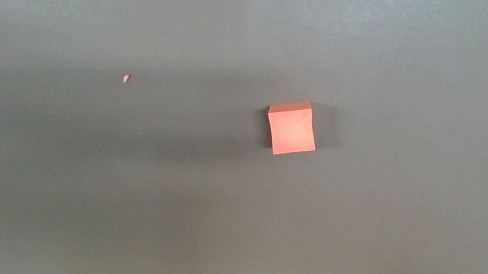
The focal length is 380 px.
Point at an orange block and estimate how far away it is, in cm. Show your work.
Position in the image: (290, 117)
Edges: (272, 129), (312, 125)
Span in pixels = √((312 − 272)² + (129 − 125)²) = 40 px
Physical span ≈ 5.7 cm
Depth = focal length × physical span ÷ span in pixels = 380 × 5.7 ÷ 40 = 54.1 cm
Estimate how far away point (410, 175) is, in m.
0.625
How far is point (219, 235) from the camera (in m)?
0.664
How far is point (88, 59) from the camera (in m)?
0.578
